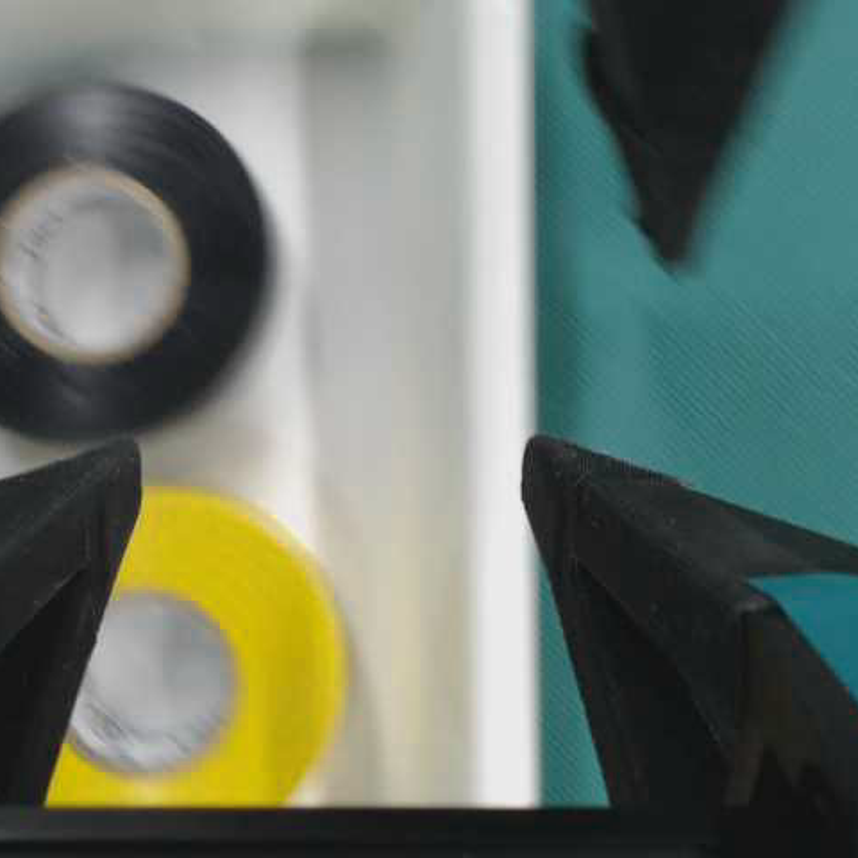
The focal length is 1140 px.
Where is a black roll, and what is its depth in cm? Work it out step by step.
Pixel: (92, 260)
Edges: (11, 425), (172, 102)
Span in pixels = sqrt((172 - 11)^2 + (425 - 102)^2) = 361 px
Physical span ≈ 6.7 cm
Depth = focal length * physical span / span in pixels = 1140 * 6.7 / 361 = 21.2 cm
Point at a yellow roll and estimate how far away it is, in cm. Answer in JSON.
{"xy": [206, 653], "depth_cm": 22.9}
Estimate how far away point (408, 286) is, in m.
0.223
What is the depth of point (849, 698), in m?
0.087
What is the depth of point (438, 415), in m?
0.214
